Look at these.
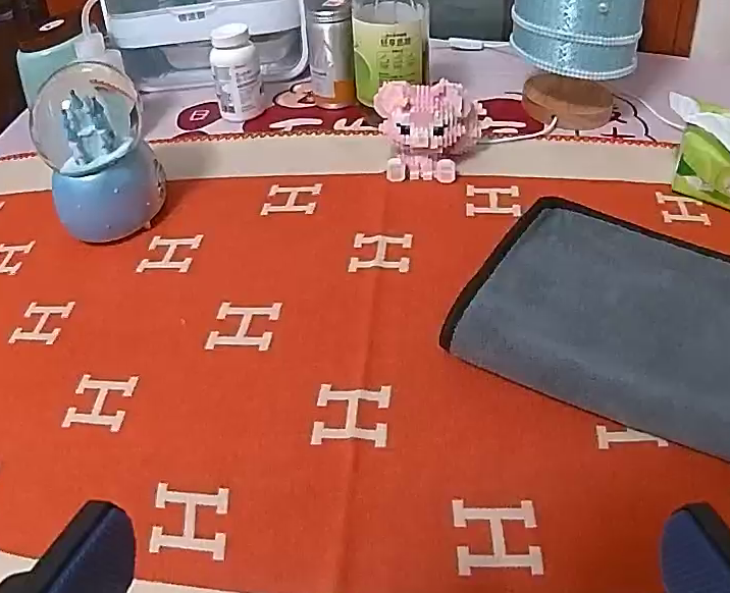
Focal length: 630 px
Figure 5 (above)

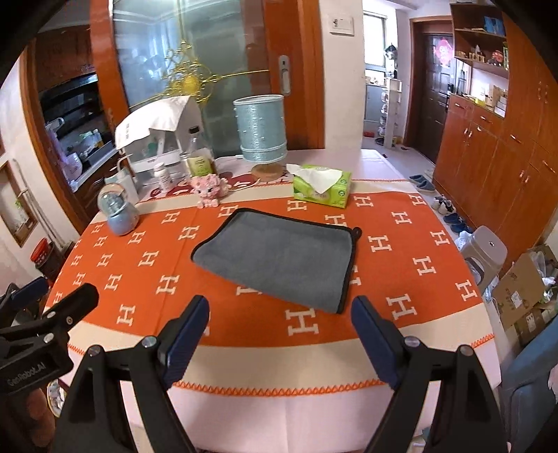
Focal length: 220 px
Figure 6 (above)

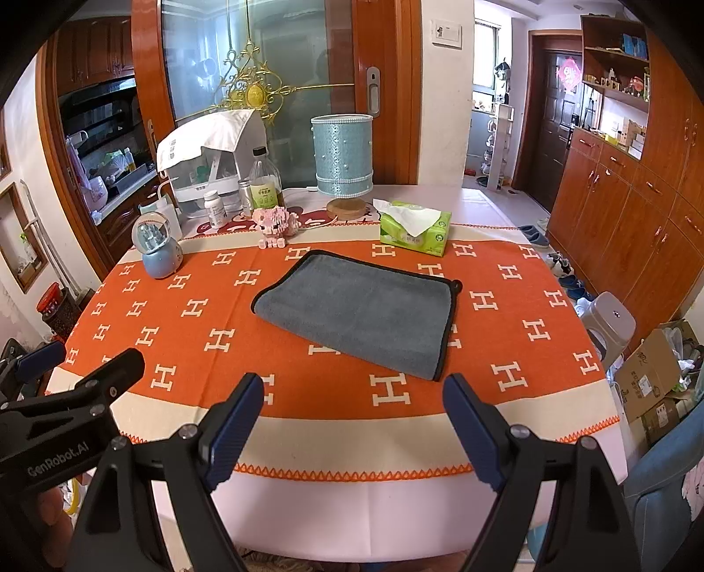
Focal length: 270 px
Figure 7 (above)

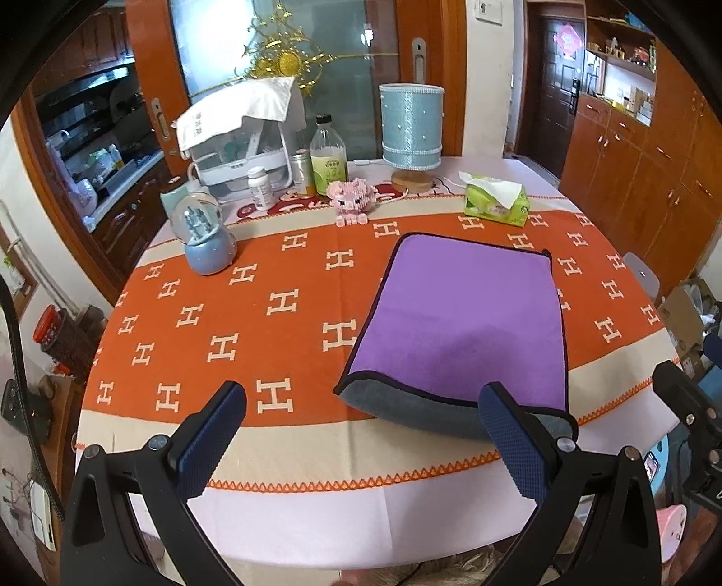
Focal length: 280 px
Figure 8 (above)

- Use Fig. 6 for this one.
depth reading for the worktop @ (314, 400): 227 mm
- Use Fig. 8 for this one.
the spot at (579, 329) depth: 332 mm
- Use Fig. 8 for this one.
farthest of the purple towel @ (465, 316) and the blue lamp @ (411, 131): The blue lamp
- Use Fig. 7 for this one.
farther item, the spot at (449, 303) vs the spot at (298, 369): The spot at (449, 303)
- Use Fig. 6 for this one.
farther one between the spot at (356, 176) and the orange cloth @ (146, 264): The spot at (356, 176)
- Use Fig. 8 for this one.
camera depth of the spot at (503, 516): 202 mm
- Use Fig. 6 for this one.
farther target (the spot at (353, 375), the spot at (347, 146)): The spot at (347, 146)
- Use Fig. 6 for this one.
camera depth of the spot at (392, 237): 422 mm
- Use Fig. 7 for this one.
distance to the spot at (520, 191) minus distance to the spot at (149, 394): 2331 mm
